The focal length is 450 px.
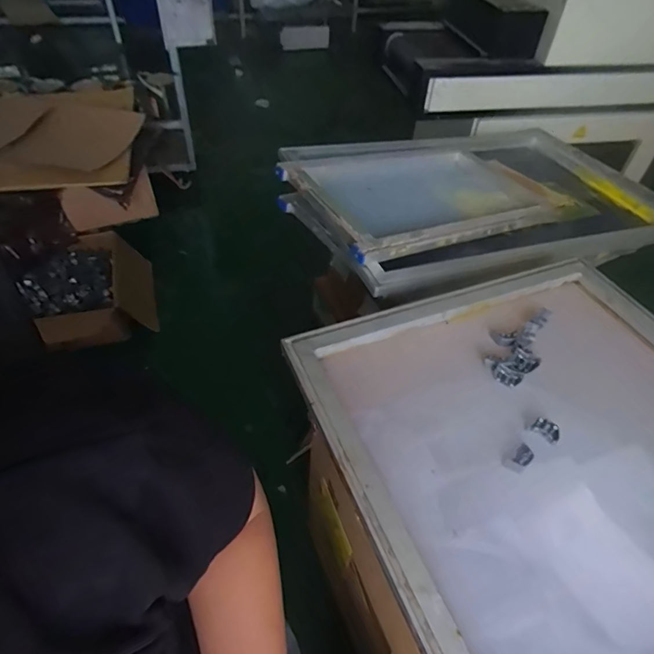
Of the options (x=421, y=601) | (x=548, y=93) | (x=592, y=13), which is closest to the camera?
(x=421, y=601)

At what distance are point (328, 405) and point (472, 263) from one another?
0.483 metres

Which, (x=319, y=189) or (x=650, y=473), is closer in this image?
(x=650, y=473)

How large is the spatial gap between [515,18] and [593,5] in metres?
0.213

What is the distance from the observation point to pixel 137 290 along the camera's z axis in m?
1.631

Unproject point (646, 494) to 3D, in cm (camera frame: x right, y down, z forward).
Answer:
(45.5, 23.8, 63.6)

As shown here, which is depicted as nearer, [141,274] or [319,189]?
[319,189]

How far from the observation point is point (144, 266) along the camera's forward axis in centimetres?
163.1

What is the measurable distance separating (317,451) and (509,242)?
67.3cm

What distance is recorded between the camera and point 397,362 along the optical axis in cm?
77.4

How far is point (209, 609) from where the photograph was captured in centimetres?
32.7

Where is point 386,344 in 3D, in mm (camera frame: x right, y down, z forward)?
(101, 29, 763)

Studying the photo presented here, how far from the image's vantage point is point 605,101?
1542 millimetres

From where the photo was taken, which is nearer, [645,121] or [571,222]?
[571,222]

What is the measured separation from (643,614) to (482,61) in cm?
149.8

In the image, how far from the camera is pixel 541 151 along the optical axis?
1417 millimetres

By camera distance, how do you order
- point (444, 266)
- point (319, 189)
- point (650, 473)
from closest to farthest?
point (650, 473) < point (444, 266) < point (319, 189)

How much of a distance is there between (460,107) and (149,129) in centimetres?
118.6

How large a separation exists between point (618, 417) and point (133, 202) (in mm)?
1610

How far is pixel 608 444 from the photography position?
27.00 inches

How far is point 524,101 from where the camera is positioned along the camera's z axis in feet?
5.012

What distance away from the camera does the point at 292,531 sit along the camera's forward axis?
3.845ft

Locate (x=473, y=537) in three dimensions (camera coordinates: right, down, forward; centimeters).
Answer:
(19.7, 28.4, 60.2)
